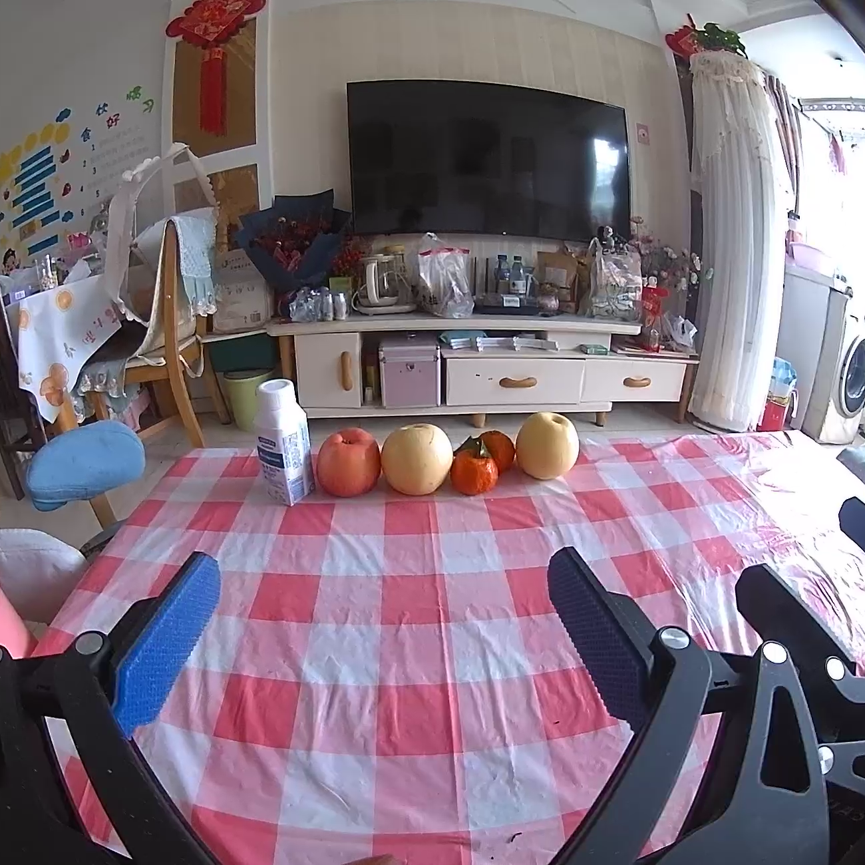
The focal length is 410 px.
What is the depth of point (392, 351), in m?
1.41
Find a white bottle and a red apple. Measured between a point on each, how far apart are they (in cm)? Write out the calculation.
White bottle: at (285, 441), depth ≈ 41.5 cm
Red apple: at (348, 461), depth ≈ 43.6 cm
Offset across the image ≈ 6.7 cm
Depth offset = 43.6 - 41.5 = 2.1 cm
Distance = √(offset across the image² + depth offset²) = √(6.7² + 2.1²) = 7.0 cm
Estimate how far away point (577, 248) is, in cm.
147.3
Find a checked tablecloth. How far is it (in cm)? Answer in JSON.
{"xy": [396, 599], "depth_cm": 32.4}
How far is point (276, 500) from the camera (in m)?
0.46
